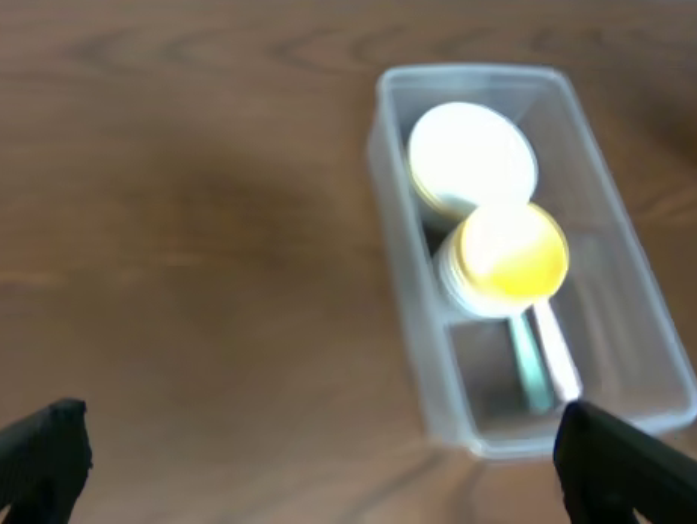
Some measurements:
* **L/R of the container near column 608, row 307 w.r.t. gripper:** right
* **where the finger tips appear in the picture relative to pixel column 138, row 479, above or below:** above
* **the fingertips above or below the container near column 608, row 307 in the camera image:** below
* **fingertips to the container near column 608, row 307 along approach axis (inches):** 11.3
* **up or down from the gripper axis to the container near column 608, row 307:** down
